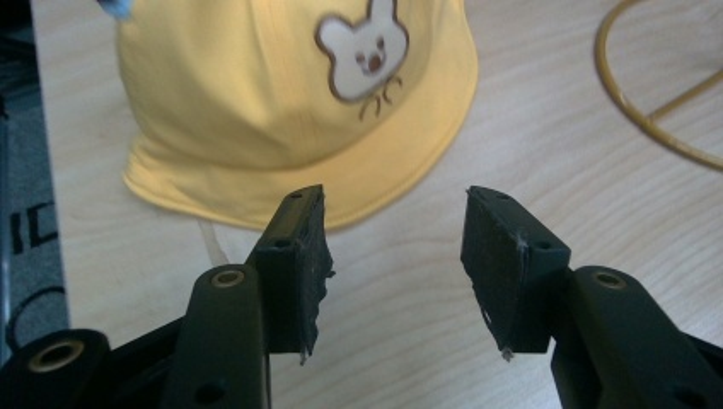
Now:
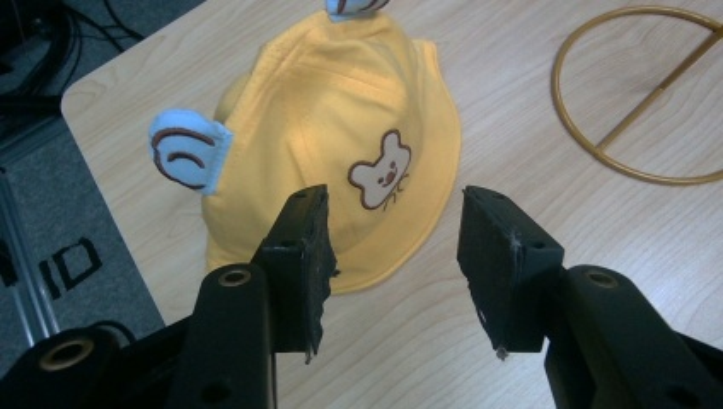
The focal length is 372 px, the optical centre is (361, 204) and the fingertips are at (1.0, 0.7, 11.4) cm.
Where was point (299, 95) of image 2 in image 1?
out of view
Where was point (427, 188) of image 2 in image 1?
[425, 123]
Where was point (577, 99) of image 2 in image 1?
[625, 65]
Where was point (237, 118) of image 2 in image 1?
out of view
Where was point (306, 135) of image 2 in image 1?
out of view
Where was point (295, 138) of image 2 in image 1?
out of view
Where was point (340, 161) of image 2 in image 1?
[308, 8]
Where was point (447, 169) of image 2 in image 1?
[454, 111]
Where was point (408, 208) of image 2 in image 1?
[396, 138]
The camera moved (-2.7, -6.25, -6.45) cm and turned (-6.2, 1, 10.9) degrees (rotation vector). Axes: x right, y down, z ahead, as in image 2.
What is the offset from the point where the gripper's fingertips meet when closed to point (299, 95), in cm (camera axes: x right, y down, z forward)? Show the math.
Match in image 1: out of view, so can't triangulate
Depth by eye ≈ 19.4 cm
Right of the camera = (x − centre x) × depth / focal length = (299 − 361) × 19.4 / 372 = -3.2 cm
Down from the camera = (y − centre y) × depth / focal length = (95 − 204) × 19.4 / 372 = -5.7 cm
Offset = (right, down, depth) − fingertips = (-3.2, -5.7, 19.4) − (1.0, 0.7, 11.4) = (-4.2, -6.4, 8.0) cm
Is that point where the fingertips would close? no
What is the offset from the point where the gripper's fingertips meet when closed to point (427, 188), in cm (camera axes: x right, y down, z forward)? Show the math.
Match in image 1: (425, 123)
Lens distortion: small
With the camera's turn undone = (425, 123) rotated by (6.2, -1, -10.9) degrees = (399, 70)
Parallax in y = 70 − 188 = -118 px
Pixels from centre = 70 − 204 = -134 px
Depth = (focal length × move down − pixels from centre × move ahead) / parallax = (372 × (-6.25) − (-134) × (-6.45)) / (-118) = (-2325 − 864.3) / (-118) = -3189.3 / (-118) = 27.0 cm
Right of the camera = (x − centre x) × depth / focal length = (427 − 361) × 27.0 / 372 = 4.8 cm
Down from the camera = (y − centre y) × depth / focal length = (188 − 204) × 27.0 / 372 = -1.2 cm
Offset = (right, down, depth) − fingertips = (4.8, -1.2, 27.0) − (1.0, 0.7, 11.4) = (3.8, -1.9, 15.6) cm
Is that point where the fingertips would close? no
